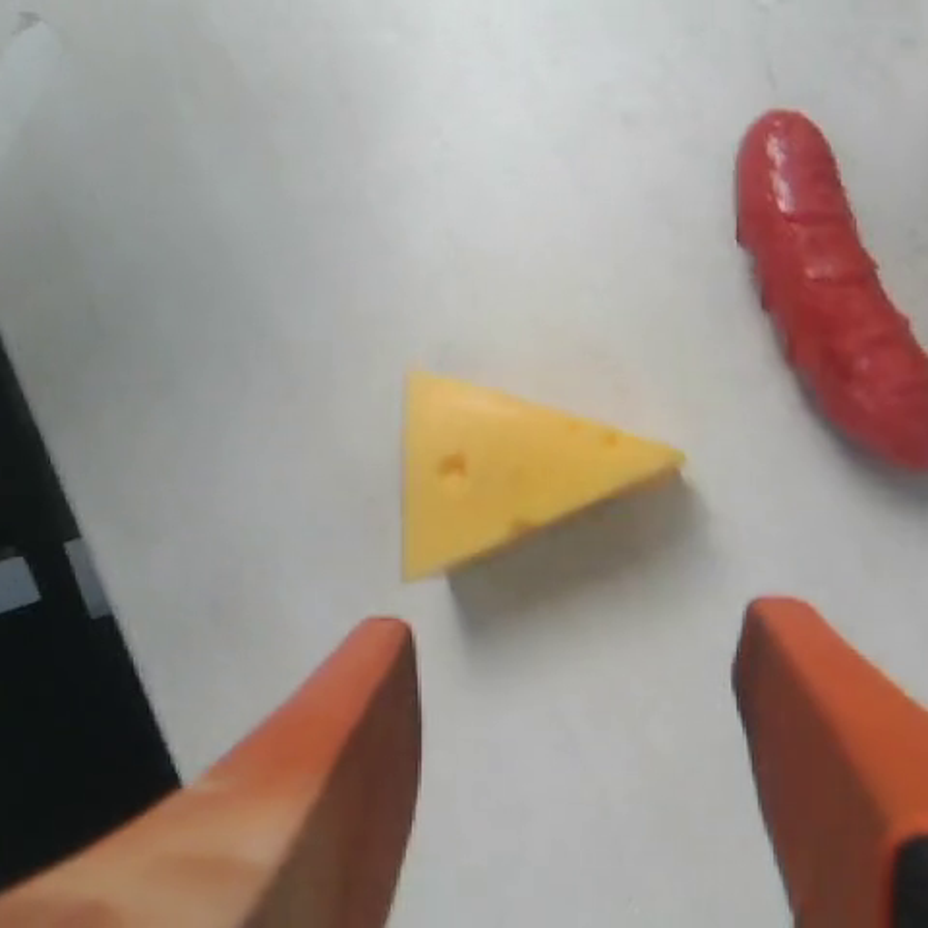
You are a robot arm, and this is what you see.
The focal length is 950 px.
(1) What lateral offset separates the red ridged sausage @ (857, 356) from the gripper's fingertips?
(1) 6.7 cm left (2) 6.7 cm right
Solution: (2) 6.7 cm right
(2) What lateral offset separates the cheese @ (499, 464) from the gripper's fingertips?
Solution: 1.9 cm left.
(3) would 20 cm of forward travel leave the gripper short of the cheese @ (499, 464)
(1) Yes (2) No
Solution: (2) No
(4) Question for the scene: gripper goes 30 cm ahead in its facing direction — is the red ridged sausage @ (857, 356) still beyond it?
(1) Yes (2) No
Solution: (2) No
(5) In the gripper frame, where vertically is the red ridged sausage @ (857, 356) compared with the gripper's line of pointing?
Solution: 0.9 cm up.
